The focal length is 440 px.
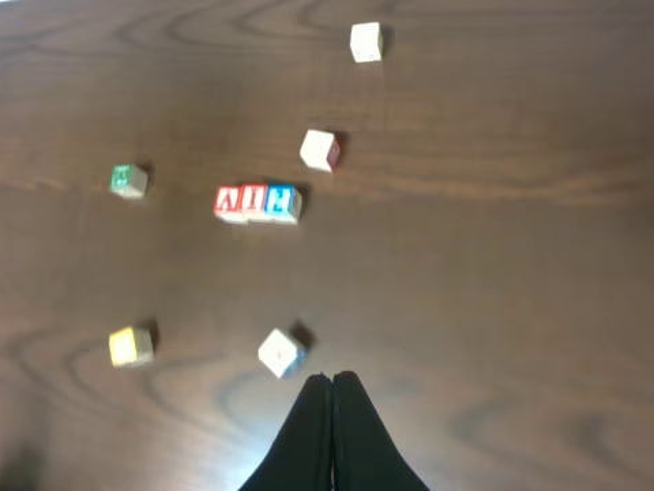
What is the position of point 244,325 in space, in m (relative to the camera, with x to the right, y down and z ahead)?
(-0.087, 0.084, 0.468)

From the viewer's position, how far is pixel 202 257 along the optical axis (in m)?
0.506

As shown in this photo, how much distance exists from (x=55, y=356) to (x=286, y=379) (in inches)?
11.80

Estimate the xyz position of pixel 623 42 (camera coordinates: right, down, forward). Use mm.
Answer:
(296, -202, 437)

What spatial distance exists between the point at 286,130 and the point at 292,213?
0.119 metres

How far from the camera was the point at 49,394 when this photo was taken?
0.514 meters

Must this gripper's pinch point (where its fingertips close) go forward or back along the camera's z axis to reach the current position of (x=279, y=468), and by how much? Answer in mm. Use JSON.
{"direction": "back", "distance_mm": 34}

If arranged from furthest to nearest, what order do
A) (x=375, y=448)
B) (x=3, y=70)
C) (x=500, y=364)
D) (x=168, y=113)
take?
(x=3, y=70)
(x=168, y=113)
(x=500, y=364)
(x=375, y=448)

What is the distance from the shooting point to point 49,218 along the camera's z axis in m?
0.590

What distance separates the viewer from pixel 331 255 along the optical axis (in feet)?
1.516

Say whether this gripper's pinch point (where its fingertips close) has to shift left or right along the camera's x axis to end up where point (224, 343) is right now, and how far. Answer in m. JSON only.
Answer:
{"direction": "left", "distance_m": 0.109}

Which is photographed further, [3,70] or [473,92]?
[3,70]

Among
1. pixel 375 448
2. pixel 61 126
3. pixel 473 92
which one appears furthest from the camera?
pixel 61 126

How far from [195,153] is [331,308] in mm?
267

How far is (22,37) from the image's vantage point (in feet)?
2.387

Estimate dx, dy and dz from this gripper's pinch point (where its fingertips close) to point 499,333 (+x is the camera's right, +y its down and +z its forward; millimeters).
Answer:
(155, 44, 300)

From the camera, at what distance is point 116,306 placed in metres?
0.521

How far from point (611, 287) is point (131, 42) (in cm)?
68.3

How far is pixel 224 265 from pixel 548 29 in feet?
1.416

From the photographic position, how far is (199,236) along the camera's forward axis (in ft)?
1.688

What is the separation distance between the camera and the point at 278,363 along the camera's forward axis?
16.37 inches

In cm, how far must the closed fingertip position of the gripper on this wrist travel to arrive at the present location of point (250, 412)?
37.7

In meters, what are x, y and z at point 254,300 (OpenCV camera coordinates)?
(-0.078, 0.059, 0.473)

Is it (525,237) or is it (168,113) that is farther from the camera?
(168,113)

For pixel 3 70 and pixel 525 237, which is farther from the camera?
pixel 3 70

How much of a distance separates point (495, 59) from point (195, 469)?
1.730 feet

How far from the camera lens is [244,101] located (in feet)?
1.811
